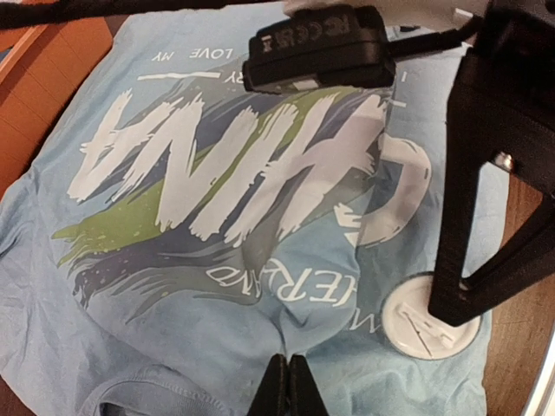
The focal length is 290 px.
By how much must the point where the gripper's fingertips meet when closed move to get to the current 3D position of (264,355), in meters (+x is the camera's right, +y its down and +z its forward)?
(-0.010, 0.010, 0.029)

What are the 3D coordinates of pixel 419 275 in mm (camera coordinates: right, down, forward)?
(51, 22, 101)

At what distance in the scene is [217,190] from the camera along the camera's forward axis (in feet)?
0.62

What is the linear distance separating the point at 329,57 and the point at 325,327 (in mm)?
115

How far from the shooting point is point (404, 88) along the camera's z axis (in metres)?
0.20

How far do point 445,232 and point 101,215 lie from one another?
0.22 m

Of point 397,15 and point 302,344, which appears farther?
point 302,344

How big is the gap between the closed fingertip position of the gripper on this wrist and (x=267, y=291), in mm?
46

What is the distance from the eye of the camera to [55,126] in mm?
249

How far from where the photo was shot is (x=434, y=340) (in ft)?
0.33

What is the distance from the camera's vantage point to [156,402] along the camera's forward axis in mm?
126

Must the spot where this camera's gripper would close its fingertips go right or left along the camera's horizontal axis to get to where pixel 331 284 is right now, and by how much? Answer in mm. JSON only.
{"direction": "right", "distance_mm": 21}

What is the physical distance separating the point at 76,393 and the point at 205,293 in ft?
0.41

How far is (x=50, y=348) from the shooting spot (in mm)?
155

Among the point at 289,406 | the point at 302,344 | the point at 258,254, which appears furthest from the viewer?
the point at 258,254

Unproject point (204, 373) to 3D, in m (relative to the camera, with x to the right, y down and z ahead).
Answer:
(-0.039, 0.077, 0.125)

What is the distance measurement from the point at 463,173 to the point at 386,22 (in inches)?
2.22

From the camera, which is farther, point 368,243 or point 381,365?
point 368,243

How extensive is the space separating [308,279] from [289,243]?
0.062 feet

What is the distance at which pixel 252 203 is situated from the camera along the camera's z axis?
0.591 feet

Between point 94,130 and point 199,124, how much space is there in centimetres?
11.7

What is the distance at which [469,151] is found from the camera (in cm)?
6.4

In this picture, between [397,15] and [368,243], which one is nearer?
[397,15]

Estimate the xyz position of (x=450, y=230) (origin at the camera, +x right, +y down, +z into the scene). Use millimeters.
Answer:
(51, 4, 80)

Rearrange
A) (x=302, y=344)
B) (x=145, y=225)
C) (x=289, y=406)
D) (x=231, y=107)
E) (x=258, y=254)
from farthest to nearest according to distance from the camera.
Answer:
1. (x=231, y=107)
2. (x=145, y=225)
3. (x=258, y=254)
4. (x=302, y=344)
5. (x=289, y=406)

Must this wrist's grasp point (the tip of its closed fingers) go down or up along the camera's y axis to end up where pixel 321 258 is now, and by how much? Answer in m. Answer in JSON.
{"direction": "up", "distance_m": 0.034}

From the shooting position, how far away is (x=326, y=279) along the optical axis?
0.13 metres
